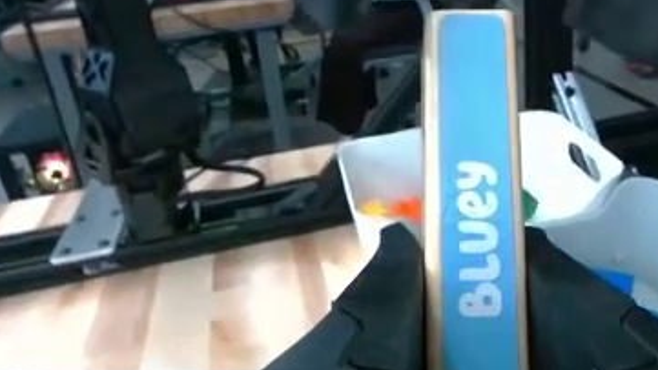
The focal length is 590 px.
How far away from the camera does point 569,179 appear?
1.526 feet

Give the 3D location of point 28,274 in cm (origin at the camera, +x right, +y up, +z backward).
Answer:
(-24.1, -7.2, -51.4)

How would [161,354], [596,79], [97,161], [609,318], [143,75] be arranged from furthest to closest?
[596,79]
[97,161]
[143,75]
[161,354]
[609,318]

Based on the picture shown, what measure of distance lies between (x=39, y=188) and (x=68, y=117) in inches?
11.31

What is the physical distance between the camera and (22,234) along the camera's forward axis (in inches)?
22.43

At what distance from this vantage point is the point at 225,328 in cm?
43.7

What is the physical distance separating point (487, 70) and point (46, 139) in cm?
205.2

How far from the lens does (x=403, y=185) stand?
1.650ft

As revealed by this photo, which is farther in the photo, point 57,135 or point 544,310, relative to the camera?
point 57,135

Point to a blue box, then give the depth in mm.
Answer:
[476, 219], 86 mm

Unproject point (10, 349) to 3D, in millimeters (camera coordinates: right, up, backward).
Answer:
(-225, -116, -457)

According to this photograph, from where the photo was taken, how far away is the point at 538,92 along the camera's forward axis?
20.04 inches

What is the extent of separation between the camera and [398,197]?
50.4cm

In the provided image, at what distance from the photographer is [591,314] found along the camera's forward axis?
6.9cm

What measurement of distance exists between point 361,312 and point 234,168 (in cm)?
55.7

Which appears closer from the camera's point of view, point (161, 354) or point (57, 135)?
point (161, 354)

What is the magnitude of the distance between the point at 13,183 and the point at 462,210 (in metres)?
2.155

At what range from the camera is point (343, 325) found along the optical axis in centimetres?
7.1
